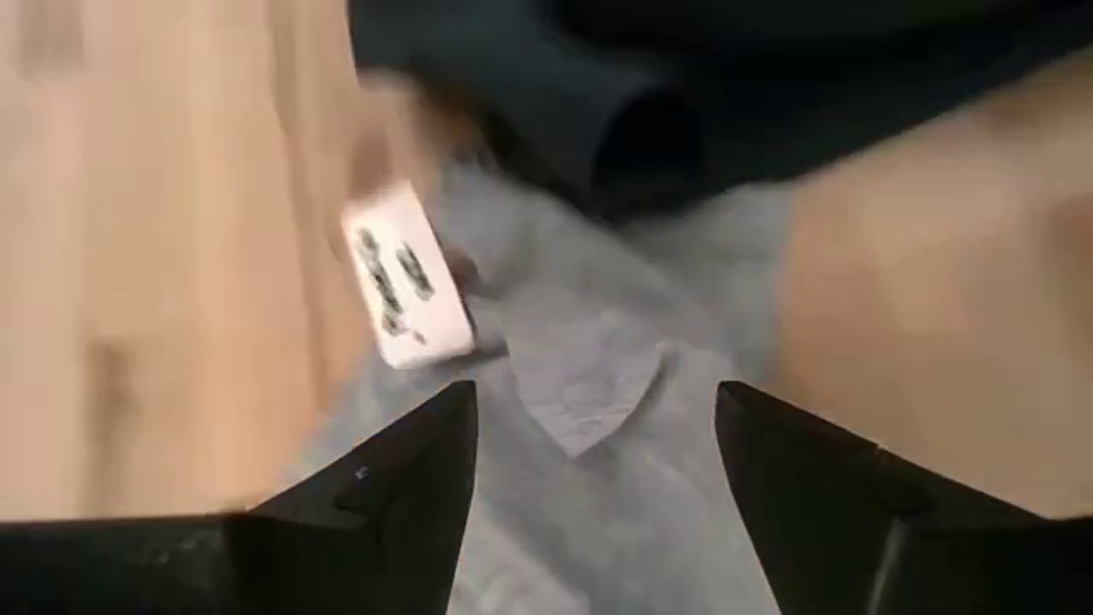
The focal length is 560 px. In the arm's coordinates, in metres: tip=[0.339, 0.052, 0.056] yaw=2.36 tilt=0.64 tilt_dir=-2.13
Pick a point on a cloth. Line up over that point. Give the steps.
Cloth: pixel (581, 359)
Where the gripper would land: (620, 421)
Error right in the picture ≈ -0.011 m
Error up in the picture ≈ 0.018 m
Picture right, in the arm's axes = (cos(yaw), sin(yaw)) = (cos(2.36), sin(2.36)) = (-0.710, 0.704)
Picture up, in the arm's axes = (-sin(yaw), cos(yaw)) = (-0.704, -0.710)
Move = error right × picture right + error up × picture up = -0.011 × (-0.710, 0.704) + 0.018 × (-0.704, -0.710) = (-0.005, -0.021) m
Goal = tip + move = (0.339, 0.052) + (-0.005, -0.021) = (0.334, 0.031) m
Distance to move = √((-0.005)² + (-0.021)²) = 0.022 m
Already lined up (within 0.02 m)? 0.022 ≥ 0.02, so no
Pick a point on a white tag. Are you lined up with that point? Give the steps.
White tag: pixel (405, 277)
Where the gripper would land: (620, 421)
Error right in the picture ≈ -0.066 m
Error up in the picture ≈ 0.046 m
Picture right, in the arm's axes = (cos(yaw), sin(yaw)) = (cos(2.36), sin(2.36)) = (-0.710, 0.704)
Picture up, in the arm's axes = (-sin(yaw), cos(yaw)) = (-0.704, -0.710)
Move = error right × picture right + error up × picture up = -0.066 × (-0.710, 0.704) + 0.046 × (-0.704, -0.710) = (0.014, -0.079) m
Goal = tip + move = (0.339, 0.052) + (0.014, -0.079) = (0.353, -0.027) m
Distance to move = √(0.014² + (-0.079)²) = 0.080 m
Lined up (within 0.02 m)? 0.080 ≥ 0.02, so no
